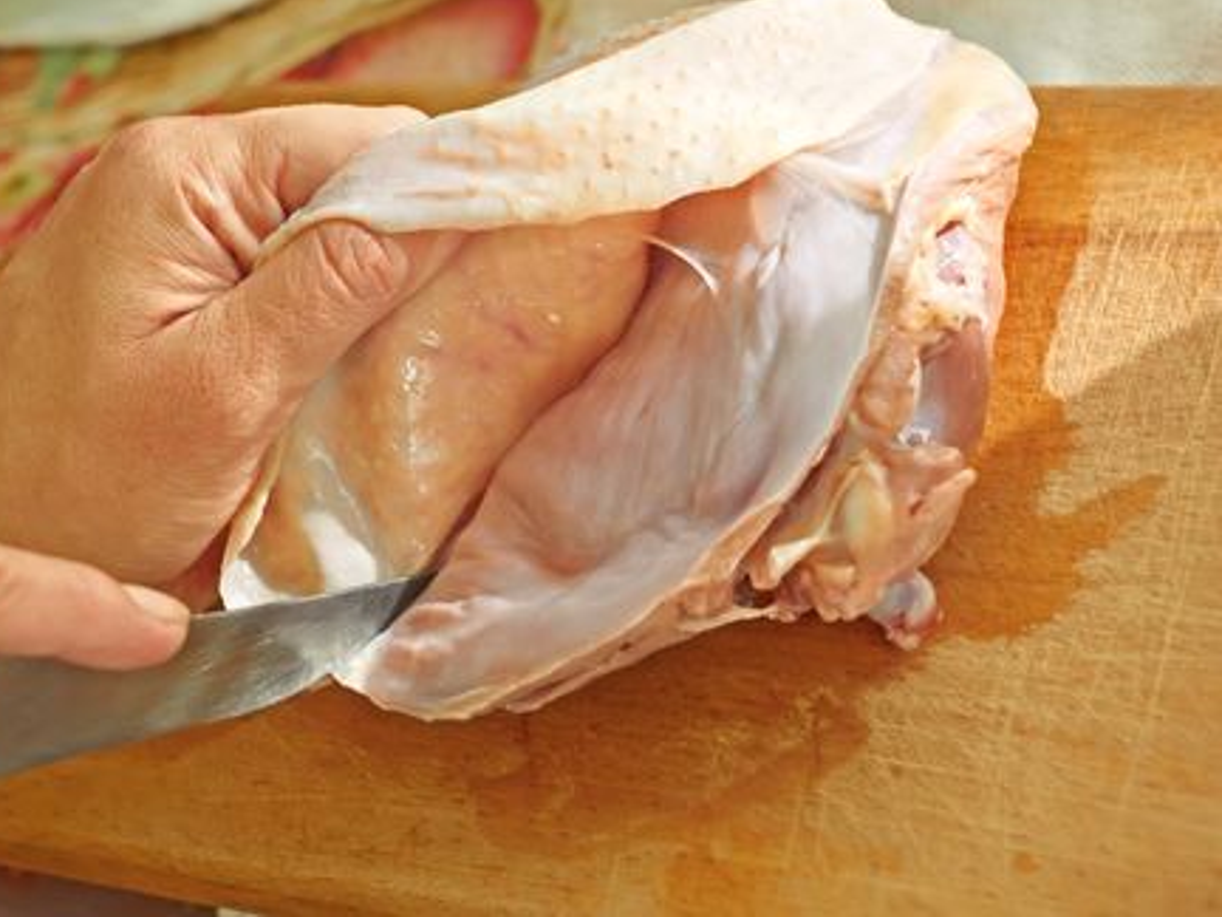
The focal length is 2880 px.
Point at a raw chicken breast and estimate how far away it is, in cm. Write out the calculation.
Pixel: (666, 372)
Edges: (343, 672), (999, 66)
Span in the image = sqrt((999 - 343)^2 + (672 - 66)^2) = 893 px
True span: about 18.6 cm
Depth = focal length * true span / span in the image = 2880 * 18.6 / 893 = 60.0 cm
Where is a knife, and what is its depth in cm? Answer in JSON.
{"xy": [171, 689], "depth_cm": 55.8}
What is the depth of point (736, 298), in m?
0.598
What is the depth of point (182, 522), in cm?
61.9
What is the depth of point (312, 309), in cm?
59.1
